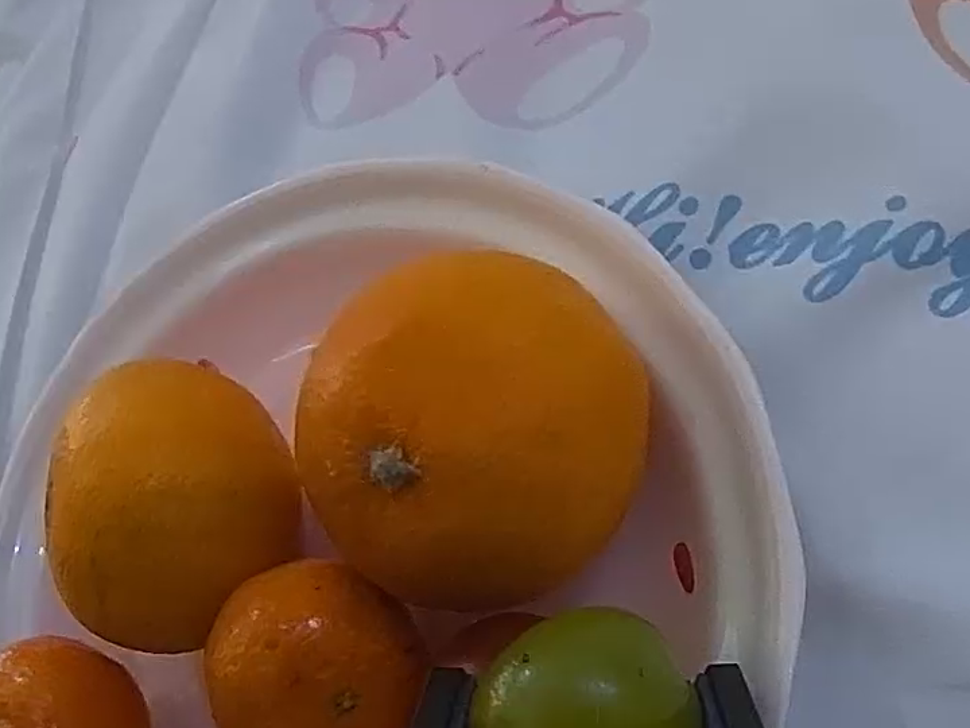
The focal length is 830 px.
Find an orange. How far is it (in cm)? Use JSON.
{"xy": [470, 409], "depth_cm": 12.2}
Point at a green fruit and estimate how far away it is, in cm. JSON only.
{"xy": [584, 719], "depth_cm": 10.7}
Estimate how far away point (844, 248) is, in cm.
15.3
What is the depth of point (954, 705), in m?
0.13
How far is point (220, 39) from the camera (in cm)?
22.7
